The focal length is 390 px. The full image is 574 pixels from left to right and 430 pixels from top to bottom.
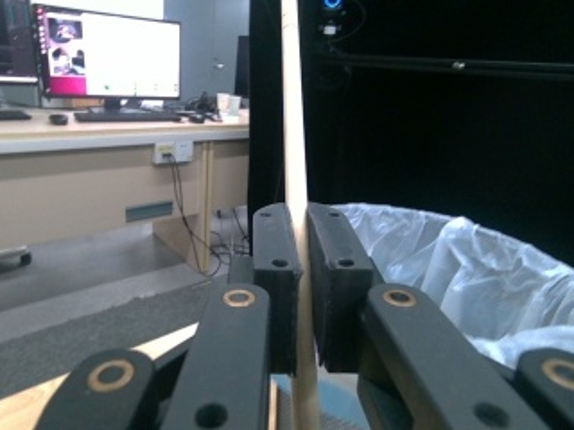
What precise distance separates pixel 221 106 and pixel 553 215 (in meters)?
1.552

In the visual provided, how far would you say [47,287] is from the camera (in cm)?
160.3

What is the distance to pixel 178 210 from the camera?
1681mm

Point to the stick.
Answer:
(293,108)

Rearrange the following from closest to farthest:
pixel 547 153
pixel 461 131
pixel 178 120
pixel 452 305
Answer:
1. pixel 452 305
2. pixel 547 153
3. pixel 461 131
4. pixel 178 120

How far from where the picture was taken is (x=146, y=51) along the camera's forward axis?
1.681m

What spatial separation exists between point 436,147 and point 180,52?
1.229 meters

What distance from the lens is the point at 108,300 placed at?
1.580m

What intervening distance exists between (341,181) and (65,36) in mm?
1251

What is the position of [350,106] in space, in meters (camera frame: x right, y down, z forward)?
(0.243, -0.420, 1.522)

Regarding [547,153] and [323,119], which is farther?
[323,119]

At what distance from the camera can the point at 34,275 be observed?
1686mm

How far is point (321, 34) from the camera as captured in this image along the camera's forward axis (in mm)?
1448

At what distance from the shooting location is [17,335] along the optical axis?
1.315m

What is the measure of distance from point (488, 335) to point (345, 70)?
4.233 ft

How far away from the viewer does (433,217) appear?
40.7 centimetres

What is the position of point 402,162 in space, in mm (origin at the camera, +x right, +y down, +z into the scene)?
(397, -183, 1379)

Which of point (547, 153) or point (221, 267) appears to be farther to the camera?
point (221, 267)
